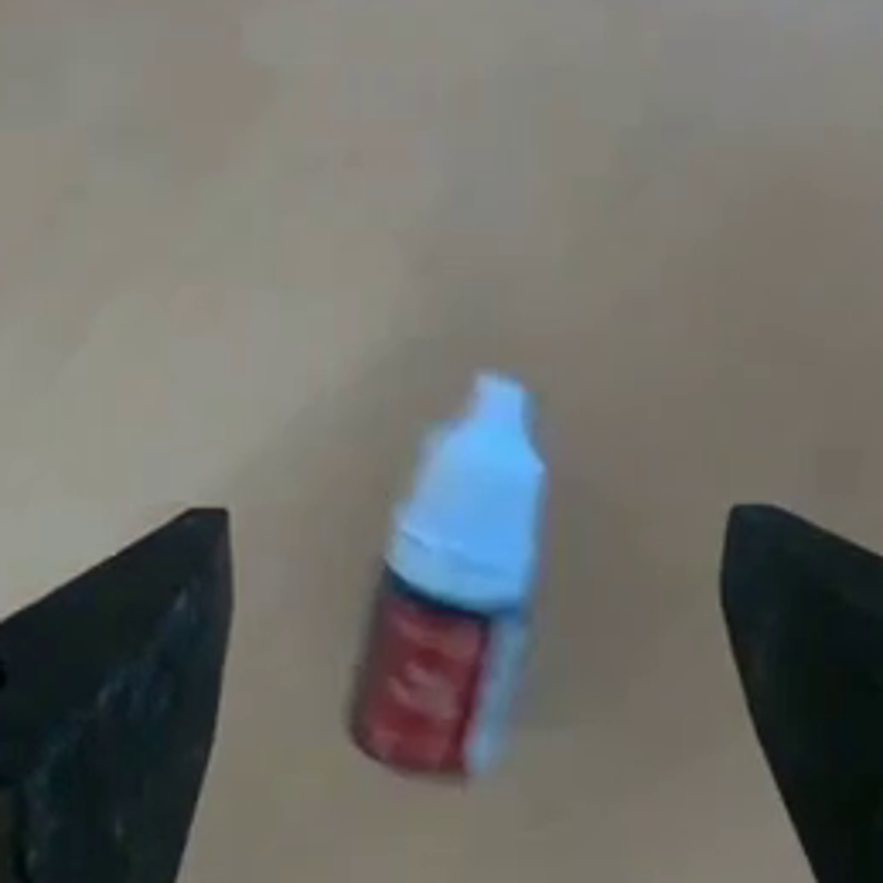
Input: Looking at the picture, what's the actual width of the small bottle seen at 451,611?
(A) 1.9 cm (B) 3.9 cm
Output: (A)
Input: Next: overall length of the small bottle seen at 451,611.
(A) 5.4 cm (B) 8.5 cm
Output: (A)
